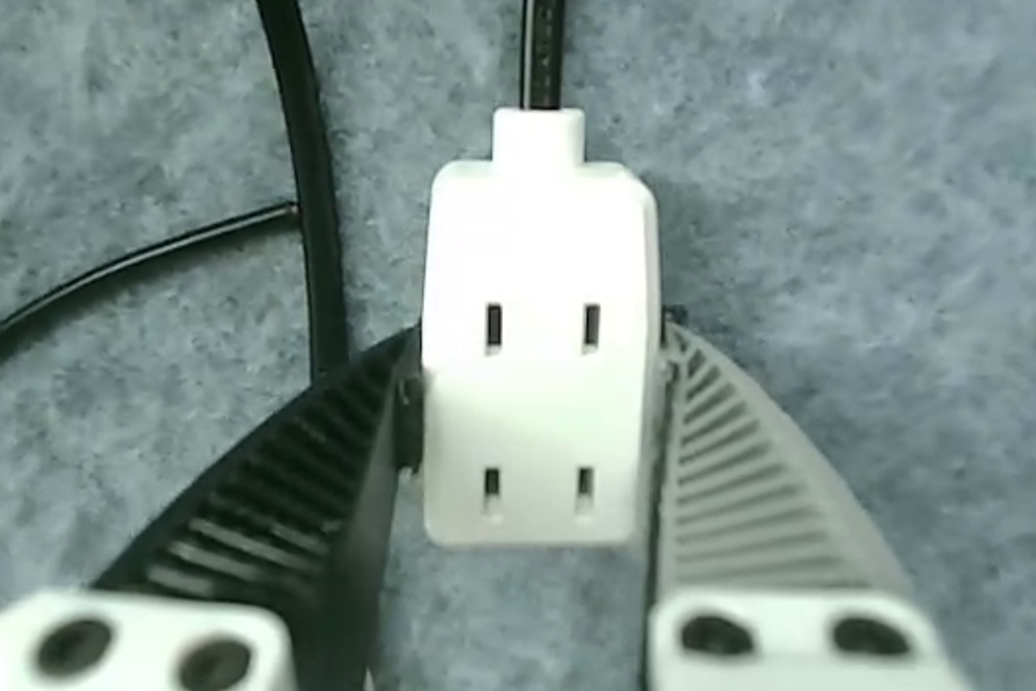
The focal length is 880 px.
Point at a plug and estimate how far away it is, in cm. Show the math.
Position in the image: (540, 322)
Edge pixels: (541, 112), (541, 544)
Size in the image = 544 - 112 = 432 px
Real size ≈ 5.7 cm
Depth = focal length * real size / size in the image = 880 * 5.7 / 432 = 11.6 cm
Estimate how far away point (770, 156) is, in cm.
11.7
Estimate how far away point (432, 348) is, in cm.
11.6
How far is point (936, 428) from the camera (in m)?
0.126
